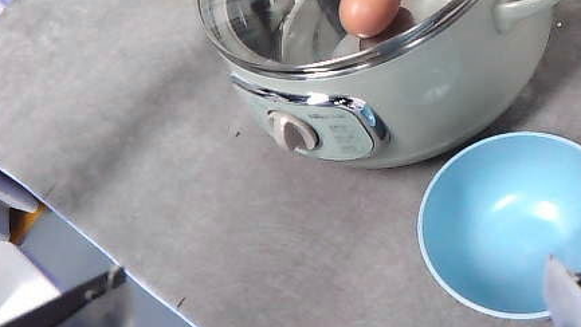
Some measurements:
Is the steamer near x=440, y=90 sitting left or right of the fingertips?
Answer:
right
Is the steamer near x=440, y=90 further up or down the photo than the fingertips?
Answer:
up
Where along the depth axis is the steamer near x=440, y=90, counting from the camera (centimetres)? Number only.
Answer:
37.8
